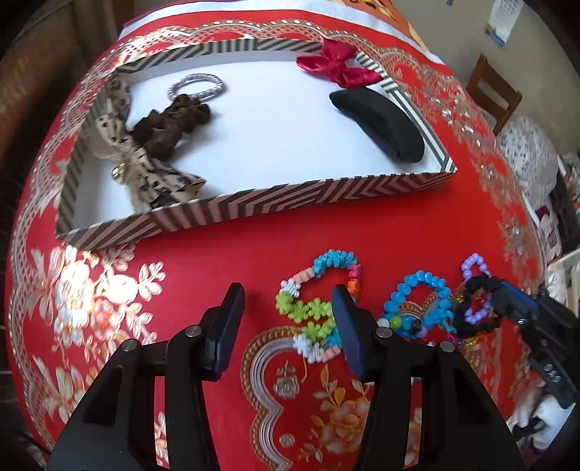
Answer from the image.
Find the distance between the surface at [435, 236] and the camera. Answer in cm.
17.4 centimetres

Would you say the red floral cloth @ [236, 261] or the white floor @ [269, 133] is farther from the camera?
The white floor

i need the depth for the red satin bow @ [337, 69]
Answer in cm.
19.2 centimetres

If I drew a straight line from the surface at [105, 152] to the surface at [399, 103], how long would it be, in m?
0.302 metres

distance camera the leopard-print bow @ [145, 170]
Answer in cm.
12.6 centimetres

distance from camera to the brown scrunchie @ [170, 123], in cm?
14.3 centimetres

